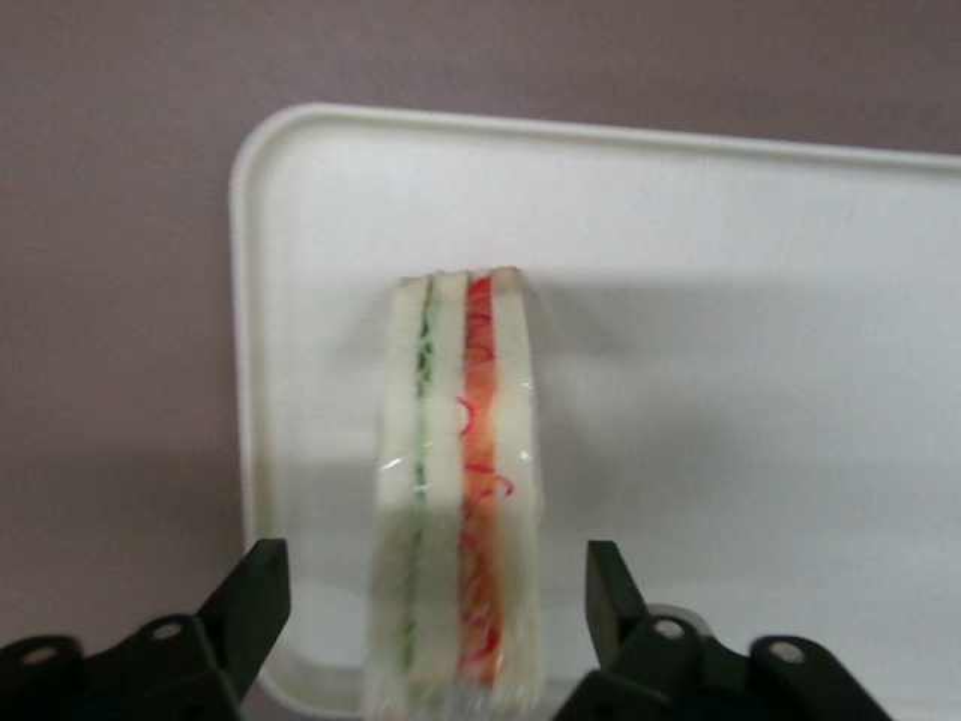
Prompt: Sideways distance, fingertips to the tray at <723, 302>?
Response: Right: 10.9 cm

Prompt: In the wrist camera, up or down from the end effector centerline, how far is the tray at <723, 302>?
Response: Up: 6.6 cm

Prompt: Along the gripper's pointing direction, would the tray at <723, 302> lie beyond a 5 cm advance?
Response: Yes

